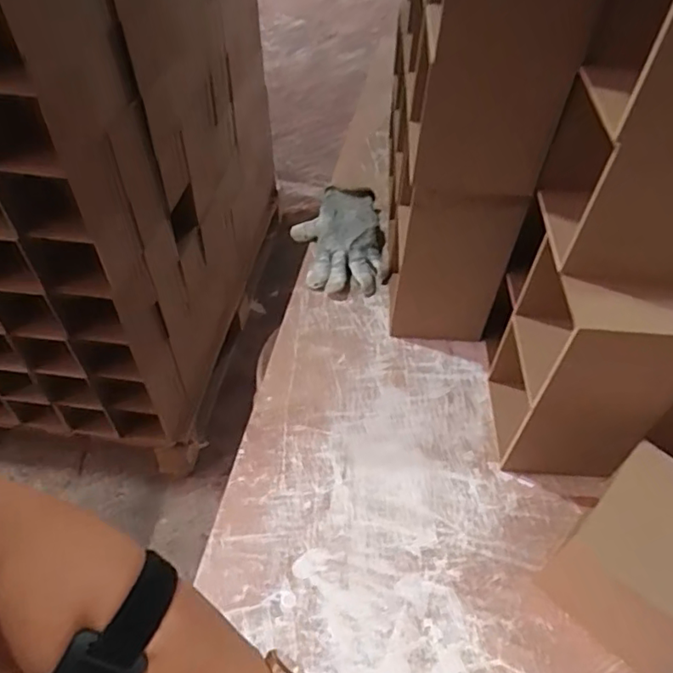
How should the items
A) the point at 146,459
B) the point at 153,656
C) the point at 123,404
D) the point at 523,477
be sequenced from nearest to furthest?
the point at 153,656, the point at 523,477, the point at 123,404, the point at 146,459

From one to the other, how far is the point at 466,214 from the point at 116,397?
0.852m

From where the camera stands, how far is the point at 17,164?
74.4cm

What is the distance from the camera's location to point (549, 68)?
16.18 inches

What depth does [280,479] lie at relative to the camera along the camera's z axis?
0.551 metres

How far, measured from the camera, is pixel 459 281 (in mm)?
594

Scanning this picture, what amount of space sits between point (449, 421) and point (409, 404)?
0.151 ft

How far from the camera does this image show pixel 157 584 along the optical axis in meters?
0.291

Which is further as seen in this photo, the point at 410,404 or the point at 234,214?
the point at 234,214

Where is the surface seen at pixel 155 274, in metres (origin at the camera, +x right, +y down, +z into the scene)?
(-0.331, -0.114, 1.036)

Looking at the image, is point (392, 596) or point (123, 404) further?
point (123, 404)

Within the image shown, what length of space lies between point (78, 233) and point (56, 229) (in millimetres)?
34

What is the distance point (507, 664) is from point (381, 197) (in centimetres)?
62.5

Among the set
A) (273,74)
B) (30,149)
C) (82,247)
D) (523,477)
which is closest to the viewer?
(523,477)

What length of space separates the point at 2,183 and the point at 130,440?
0.635m

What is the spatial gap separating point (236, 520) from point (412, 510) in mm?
163

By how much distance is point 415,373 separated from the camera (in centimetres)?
64.0

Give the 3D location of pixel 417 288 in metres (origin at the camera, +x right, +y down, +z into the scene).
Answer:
(0.088, -0.052, 0.606)

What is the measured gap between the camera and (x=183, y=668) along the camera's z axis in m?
0.273

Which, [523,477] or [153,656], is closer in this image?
[153,656]

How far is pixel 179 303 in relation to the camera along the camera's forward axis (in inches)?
45.34

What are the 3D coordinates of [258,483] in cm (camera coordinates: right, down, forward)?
(-7.4, 14.1, 54.8)

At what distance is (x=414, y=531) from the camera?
1.715 ft
